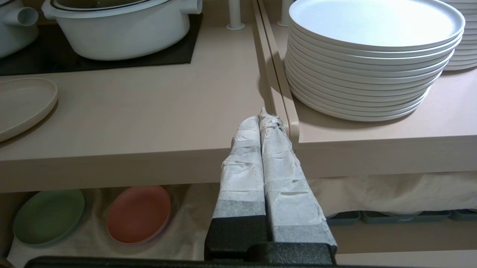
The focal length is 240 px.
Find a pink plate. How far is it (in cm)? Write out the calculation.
Location: (138, 214)
Opposite edges: (107, 216), (170, 213)
Apparent span = sqrt((170 - 107)^2 + (216 - 213)^2) = 63 px
Physical span ≈ 19.4 cm
Distance = focal length * physical span / apparent span = 240 * 19.4 / 63 = 73.9 cm
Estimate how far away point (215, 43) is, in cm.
60.4
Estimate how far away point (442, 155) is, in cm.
36.8
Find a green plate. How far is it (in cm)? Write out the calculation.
Location: (48, 218)
Opposite edges: (14, 220), (81, 216)
Apparent span = sqrt((81 - 14)^2 + (220 - 216)^2) = 67 px
Physical span ≈ 19.1 cm
Distance = focal length * physical span / apparent span = 240 * 19.1 / 67 = 68.4 cm
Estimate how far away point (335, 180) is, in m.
0.596
